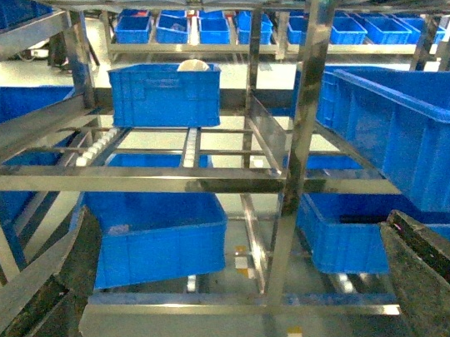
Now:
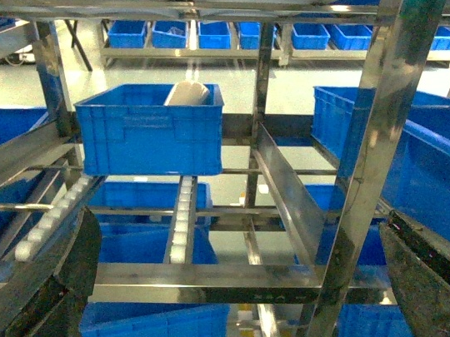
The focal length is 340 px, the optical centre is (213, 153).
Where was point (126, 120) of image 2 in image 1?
[146, 82]
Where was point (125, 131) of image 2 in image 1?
[145, 91]
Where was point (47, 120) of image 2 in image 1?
[75, 94]
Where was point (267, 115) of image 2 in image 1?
[257, 90]
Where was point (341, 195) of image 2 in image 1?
[294, 108]
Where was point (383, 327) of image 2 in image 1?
[345, 238]
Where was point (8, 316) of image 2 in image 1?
on the gripper
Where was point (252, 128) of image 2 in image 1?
[246, 101]
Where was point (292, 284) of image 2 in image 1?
[266, 177]
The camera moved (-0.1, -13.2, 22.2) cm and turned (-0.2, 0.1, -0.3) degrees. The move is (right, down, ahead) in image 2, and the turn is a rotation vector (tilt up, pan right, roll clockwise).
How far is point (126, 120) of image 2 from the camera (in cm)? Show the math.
Same point in image 1: (146, 82)
Lens distortion: small
Corrected for the turn = (146, 82) rotated by (0.2, -0.1, 0.3) degrees = (146, 80)
Shift in y = 80 − 120 = -40 px
Pixels from centre = 80 − 153 = -73 px
Depth = (focal length × move down − pixels from centre × move ahead) / shift = (340 × (-13.2) − (-73) × 22.2) / (-40) = (-4488 − (-1620.6)) / (-40) = -2867.4 / (-40) = 71.7 cm
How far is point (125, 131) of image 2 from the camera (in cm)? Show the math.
Same point in image 1: (145, 91)
Lens distortion: small
Corrected for the turn = (145, 91) rotated by (0.2, -0.1, 0.3) degrees = (145, 89)
Shift in y = 89 − 131 = -42 px
Pixels from centre = 89 − 153 = -64 px
Depth = (focal length × move down − pixels from centre × move ahead) / shift = (340 × (-13.2) − (-64) × 22.2) / (-42) = (-4488 − (-1420.8)) / (-42) = -3067.2 / (-42) = 73.0 cm
